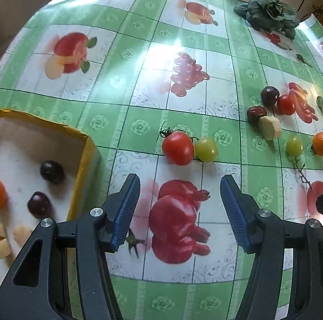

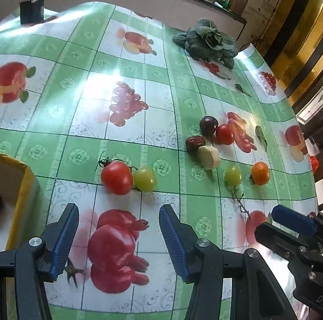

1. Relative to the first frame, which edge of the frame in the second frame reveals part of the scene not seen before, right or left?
Right
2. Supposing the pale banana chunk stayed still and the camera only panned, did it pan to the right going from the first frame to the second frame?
Yes
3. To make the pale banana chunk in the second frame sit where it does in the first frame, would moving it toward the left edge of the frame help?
No
